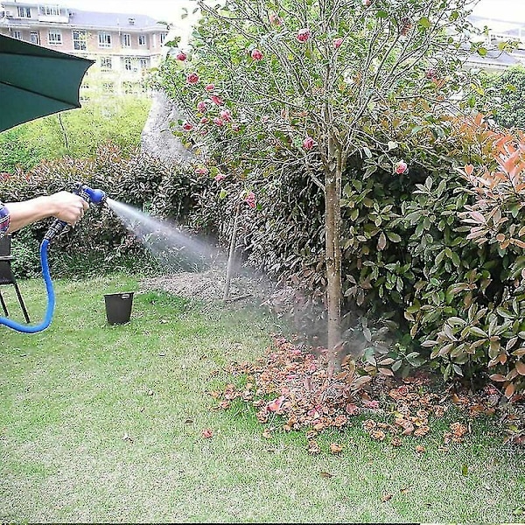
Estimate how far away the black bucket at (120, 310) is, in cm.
336.3
